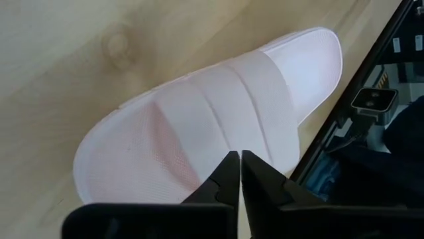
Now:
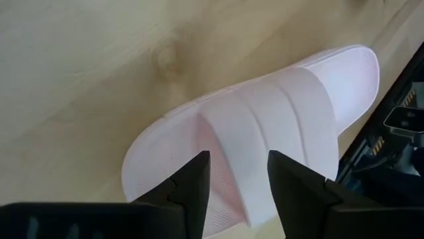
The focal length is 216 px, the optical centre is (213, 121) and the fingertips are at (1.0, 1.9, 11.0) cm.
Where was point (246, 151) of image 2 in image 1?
[204, 141]
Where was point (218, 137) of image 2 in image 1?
[173, 128]
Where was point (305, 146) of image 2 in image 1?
[265, 136]
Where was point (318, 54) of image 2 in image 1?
[281, 38]
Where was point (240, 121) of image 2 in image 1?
[195, 110]
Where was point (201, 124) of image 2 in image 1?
[157, 113]
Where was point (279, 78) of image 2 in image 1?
[235, 63]
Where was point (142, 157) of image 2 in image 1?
[96, 151]
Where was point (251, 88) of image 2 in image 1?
[207, 75]
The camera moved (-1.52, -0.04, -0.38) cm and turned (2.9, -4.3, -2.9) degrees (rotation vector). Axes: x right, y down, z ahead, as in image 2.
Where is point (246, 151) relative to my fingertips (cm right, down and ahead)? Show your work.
In image 1: (204, 141)
Lens distortion: small
Without the rotation = (204, 141) rotated by (-2.9, 4.3, 2.9) degrees = (219, 152)
Parallax in x = 219 - 246 = -27 px
Pixels from centre = 219 - 213 = 6 px
Depth = (focal length × move right - pixels from centre × move ahead) / parallax = (216 × (-1.52) - 6 × (-0.38)) / (-27) = (-328.32 - (-2.28)) / (-27) = -326.04 / (-27) = 12.1 cm
Right of the camera = (x - centre x) × depth / focal length = (246 - 213) × 12.1 / 216 = 1.8 cm
Down from the camera = (y - centre y) × depth / focal length = (151 - 121) × 12.1 / 216 = 1.7 cm
From the fingertips = (right, down, depth) - fingertips = (1.8, 1.7, 12.1) - (1.0, 1.9, 11.0) = (0.8, -0.2, 1.1) cm
Between the fingers? maybe
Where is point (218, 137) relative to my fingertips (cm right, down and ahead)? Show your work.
In image 1: (173, 128)
Lens distortion: small
Without the rotation = (173, 128) rotated by (-2.9, 4.3, 2.9) degrees = (189, 137)
Parallax in x = 189 - 218 = -29 px
Pixels from centre = 189 - 213 = -24 px
Depth = (focal length × move right - pixels from centre × move ahead) / parallax = (216 × (-1.52) - (-24) × (-0.38)) / (-29) = (-328.32 - 9.12) / (-29) = -337.44 / (-29) = 11.6 cm
Right of the camera = (x - centre x) × depth / focal length = (218 - 213) × 11.6 / 216 = 0.3 cm
Down from the camera = (y - centre y) × depth / focal length = (137 - 121) × 11.6 / 216 = 0.9 cm
From the fingertips = (right, down, depth) - fingertips = (0.3, 0.9, 11.6) - (1.0, 1.9, 11.0) = (-0.7, -1.0, 0.6) cm
Between the fingers? maybe
